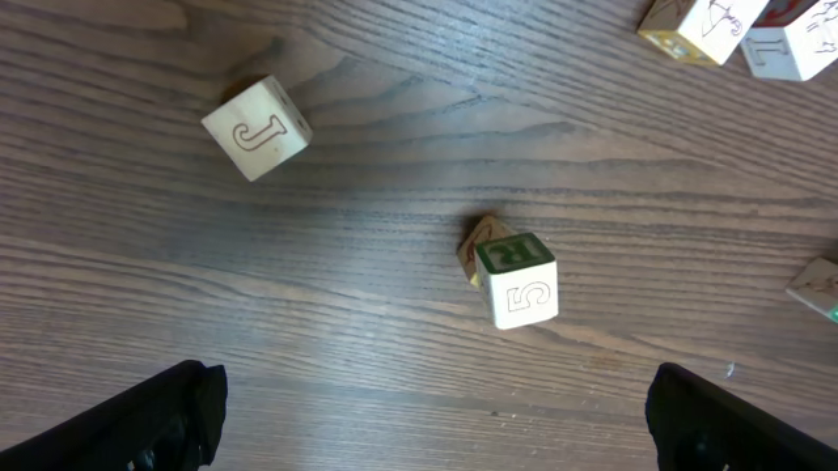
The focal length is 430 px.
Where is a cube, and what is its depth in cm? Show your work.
Location: (257, 126)
Endpoints: (235, 96), (281, 161)
Apparent size = sqrt((281 - 235)^2 + (161 - 96)^2) = 80 px
Real size: about 2.9 cm
Depth = focal length * real size / apparent size = 430 * 2.9 / 80 = 15.6 cm
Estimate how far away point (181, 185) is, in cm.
20.2
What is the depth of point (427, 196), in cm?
22.5
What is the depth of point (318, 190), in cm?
21.4
